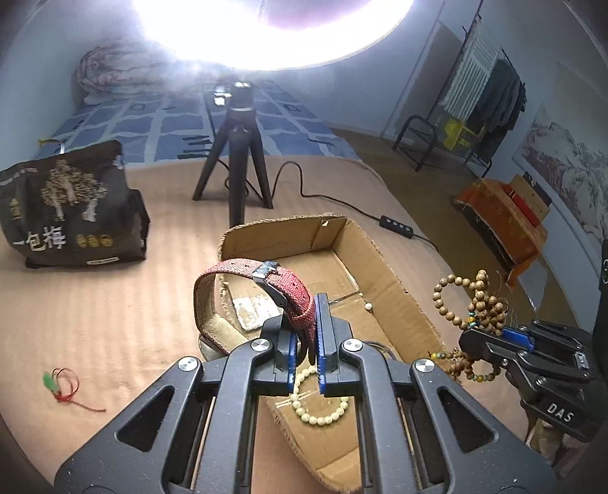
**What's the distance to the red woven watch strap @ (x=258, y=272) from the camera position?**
About 91 millimetres from the camera.

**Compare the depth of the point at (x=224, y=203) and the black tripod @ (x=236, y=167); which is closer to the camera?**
The black tripod @ (x=236, y=167), I think.

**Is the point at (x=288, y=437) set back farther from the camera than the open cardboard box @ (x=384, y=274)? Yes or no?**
no

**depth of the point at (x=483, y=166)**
Roughly 2126 millimetres.

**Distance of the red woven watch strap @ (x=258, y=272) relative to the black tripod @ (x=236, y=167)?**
approx 177 millimetres

